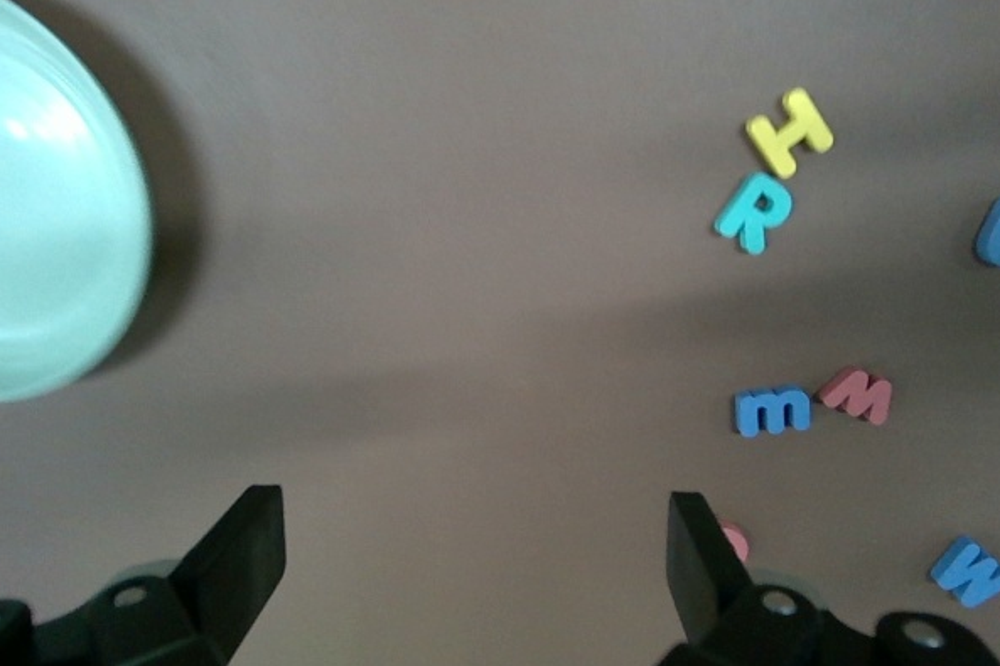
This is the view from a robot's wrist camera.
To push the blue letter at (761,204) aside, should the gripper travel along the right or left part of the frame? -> right
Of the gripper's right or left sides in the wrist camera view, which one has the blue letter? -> right
